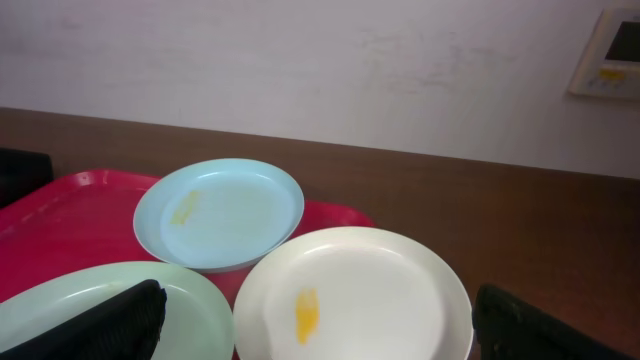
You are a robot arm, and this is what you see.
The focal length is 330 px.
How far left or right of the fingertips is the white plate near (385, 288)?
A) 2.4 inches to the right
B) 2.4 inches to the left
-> A
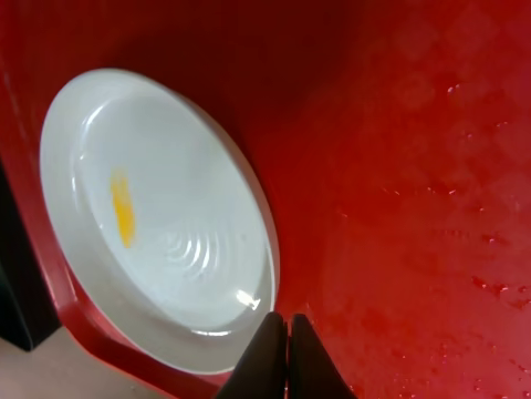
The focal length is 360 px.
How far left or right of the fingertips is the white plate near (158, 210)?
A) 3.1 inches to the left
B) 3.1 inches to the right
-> A
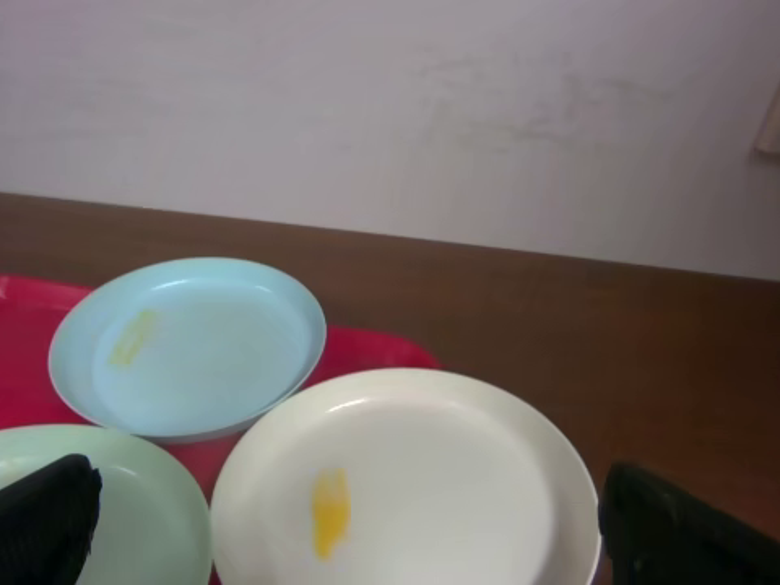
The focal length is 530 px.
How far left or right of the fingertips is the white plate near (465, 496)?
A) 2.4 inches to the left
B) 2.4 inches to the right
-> B
